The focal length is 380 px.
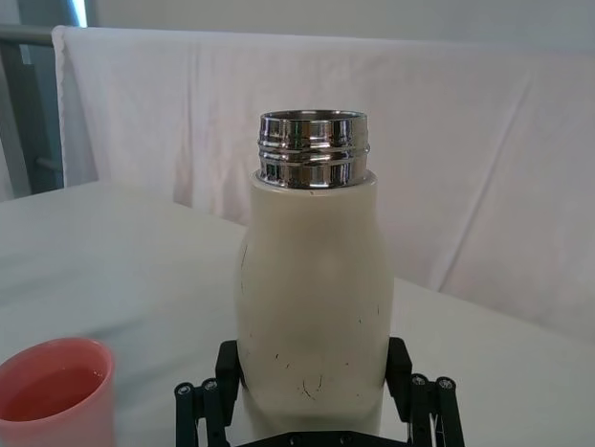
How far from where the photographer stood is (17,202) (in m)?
0.68

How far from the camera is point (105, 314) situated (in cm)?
40.6

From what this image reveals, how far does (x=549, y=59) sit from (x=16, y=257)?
696 mm

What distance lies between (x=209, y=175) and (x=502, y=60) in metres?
0.51

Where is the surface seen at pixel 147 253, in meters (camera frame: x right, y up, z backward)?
(-0.217, -0.043, -0.545)

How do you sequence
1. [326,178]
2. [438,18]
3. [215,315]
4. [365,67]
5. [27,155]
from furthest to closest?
[27,155], [438,18], [365,67], [215,315], [326,178]

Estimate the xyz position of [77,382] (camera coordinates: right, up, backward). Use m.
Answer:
(-0.148, -0.107, -0.251)

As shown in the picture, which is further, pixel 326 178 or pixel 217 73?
pixel 217 73

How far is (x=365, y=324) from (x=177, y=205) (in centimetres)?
66.1

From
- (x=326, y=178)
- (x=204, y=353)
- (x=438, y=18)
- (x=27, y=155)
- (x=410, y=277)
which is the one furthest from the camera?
(x=27, y=155)

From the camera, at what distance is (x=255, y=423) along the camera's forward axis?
0.508ft

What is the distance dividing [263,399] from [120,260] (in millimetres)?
437

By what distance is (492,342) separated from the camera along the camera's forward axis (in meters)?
0.43

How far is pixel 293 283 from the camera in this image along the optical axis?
12.6 centimetres

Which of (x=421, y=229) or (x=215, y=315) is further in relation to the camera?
(x=421, y=229)

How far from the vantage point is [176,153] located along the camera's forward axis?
0.77m

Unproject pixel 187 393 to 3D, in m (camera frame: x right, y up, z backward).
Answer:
(-0.043, -0.066, -0.144)

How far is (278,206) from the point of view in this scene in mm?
121

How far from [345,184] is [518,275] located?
1.548 ft

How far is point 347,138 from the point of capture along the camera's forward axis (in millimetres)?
118

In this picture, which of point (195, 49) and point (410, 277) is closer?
point (410, 277)

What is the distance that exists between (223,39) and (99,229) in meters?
0.37

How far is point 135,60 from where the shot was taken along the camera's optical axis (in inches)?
29.60
